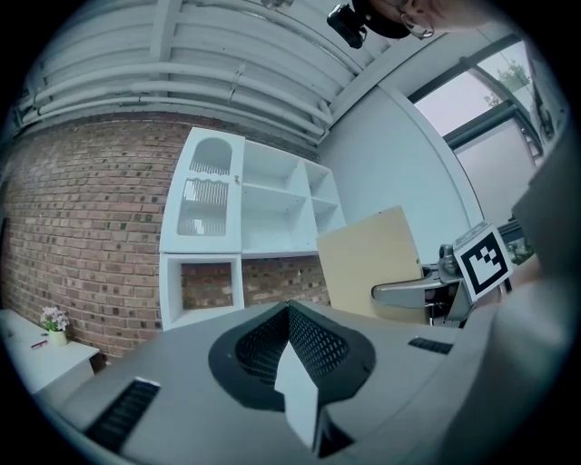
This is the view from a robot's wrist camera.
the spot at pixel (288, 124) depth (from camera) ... 47.5 in.
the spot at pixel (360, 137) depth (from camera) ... 43.2 in.
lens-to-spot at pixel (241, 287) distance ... 19.3 in.
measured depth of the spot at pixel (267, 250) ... 23.6 in.
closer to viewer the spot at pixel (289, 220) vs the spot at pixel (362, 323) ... The spot at pixel (362, 323).
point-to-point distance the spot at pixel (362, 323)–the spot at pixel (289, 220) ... 35.8 in.
